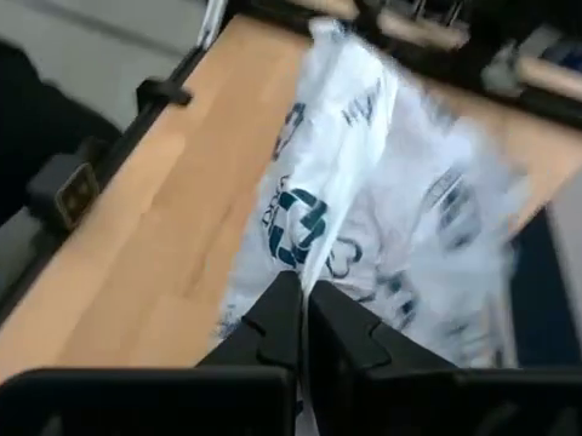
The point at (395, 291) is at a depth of 13 cm.
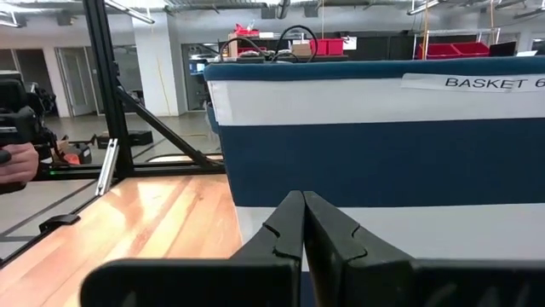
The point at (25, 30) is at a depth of 458 cm.
